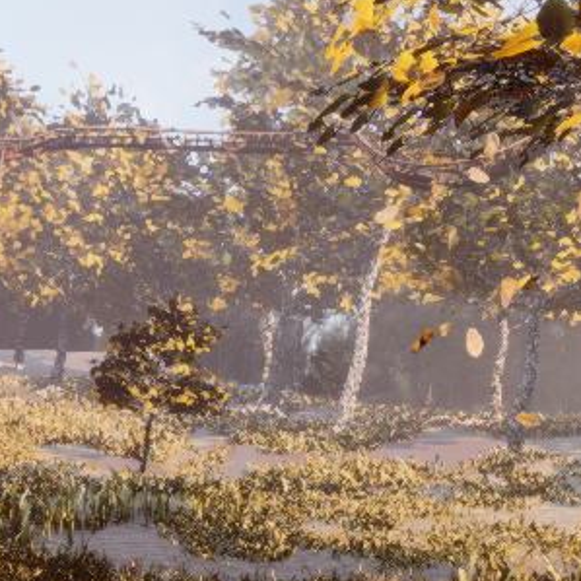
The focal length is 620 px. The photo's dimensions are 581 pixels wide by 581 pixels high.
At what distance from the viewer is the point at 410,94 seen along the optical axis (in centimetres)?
746

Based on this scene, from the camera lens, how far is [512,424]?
3083cm

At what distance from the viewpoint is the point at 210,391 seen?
1031 inches

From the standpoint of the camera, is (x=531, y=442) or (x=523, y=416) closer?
(x=523, y=416)

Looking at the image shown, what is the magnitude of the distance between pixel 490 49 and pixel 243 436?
31998 millimetres

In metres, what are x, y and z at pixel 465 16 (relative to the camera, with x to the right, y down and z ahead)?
(13.26, -20.99, 50.28)

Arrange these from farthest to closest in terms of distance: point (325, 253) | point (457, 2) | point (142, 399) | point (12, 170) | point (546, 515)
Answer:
1. point (12, 170)
2. point (325, 253)
3. point (142, 399)
4. point (546, 515)
5. point (457, 2)

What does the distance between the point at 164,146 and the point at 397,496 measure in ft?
108

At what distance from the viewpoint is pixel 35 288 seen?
7429 cm

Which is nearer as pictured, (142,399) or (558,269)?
(142,399)

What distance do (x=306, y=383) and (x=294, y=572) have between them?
39842 millimetres

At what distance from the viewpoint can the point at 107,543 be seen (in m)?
13.5

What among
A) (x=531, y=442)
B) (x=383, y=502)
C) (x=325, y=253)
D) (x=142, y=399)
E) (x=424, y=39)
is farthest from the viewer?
(x=325, y=253)

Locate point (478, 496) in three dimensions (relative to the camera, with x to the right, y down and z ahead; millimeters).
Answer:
(5453, 6073, 18391)

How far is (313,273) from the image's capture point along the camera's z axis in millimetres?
59291

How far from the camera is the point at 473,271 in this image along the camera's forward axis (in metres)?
37.0

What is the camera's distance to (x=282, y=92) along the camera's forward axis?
5133 cm

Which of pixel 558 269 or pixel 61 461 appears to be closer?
pixel 61 461

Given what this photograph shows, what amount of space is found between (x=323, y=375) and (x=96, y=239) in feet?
130

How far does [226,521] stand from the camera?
15154 mm

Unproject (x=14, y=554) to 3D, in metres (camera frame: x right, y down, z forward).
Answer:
(-5.15, 4.93, 10.98)

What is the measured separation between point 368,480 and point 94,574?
13478mm

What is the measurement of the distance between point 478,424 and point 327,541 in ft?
111
